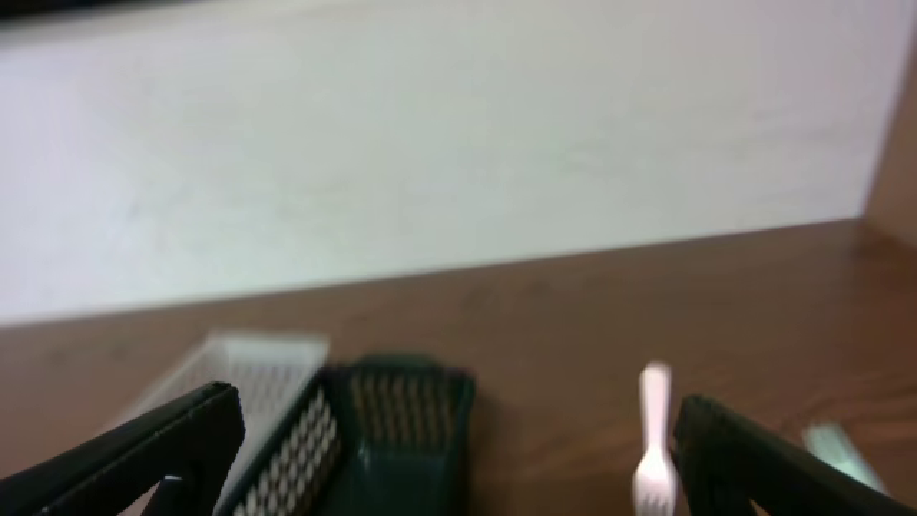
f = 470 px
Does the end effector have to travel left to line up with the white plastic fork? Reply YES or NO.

NO

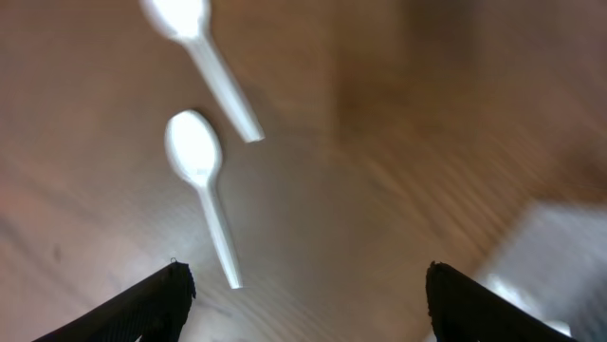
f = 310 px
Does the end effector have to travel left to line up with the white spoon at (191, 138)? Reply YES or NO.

YES

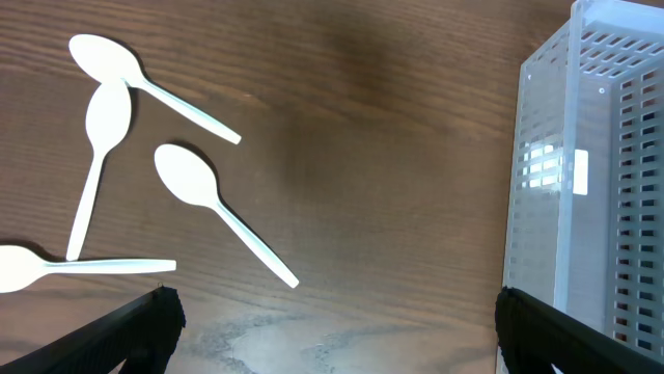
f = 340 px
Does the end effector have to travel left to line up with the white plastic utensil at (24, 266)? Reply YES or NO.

YES

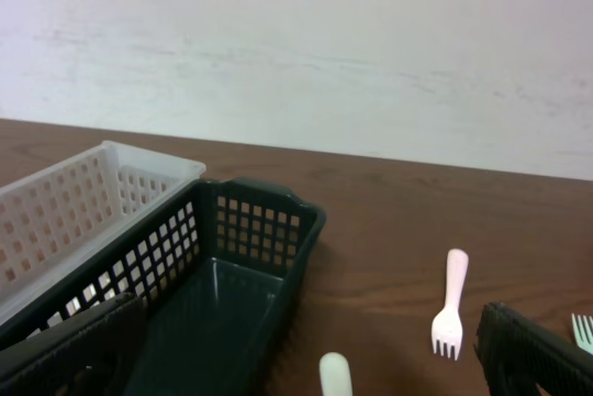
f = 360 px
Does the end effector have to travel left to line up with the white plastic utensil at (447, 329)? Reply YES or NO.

NO

